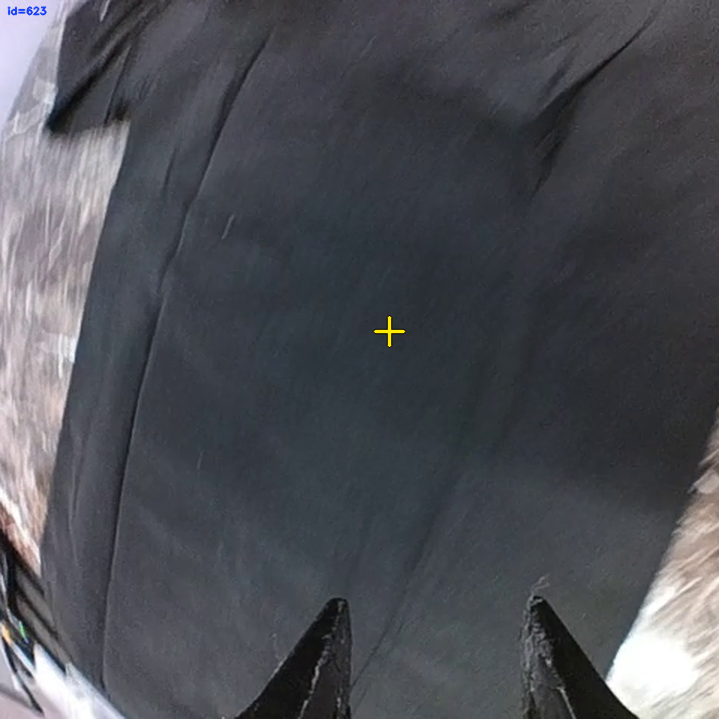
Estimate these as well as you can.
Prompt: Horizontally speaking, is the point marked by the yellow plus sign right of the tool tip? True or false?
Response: False

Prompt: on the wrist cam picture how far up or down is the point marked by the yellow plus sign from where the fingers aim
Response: 0.9 cm up

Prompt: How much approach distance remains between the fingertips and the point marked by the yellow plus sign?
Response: 12.9 cm

